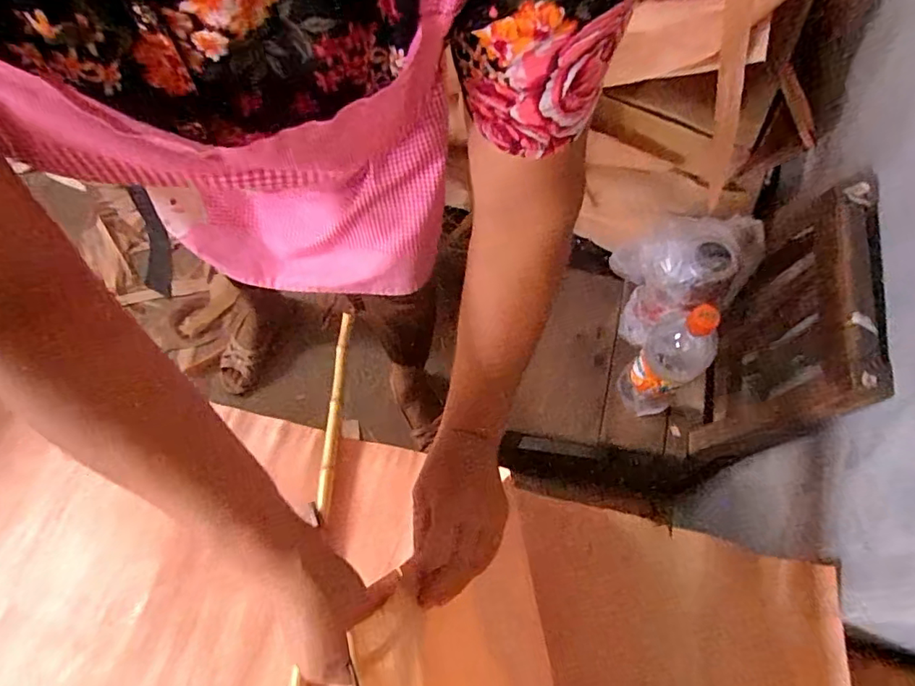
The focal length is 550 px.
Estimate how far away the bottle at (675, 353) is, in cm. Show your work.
Endpoints: (624, 405), (719, 310)
True span: about 17.8 cm
Apparent span = sqrt((719 - 624)^2 + (405 - 310)^2) = 134 px
Distance = focal length * true span / apparent span = 550 * 17.8 / 134 = 73.1 cm
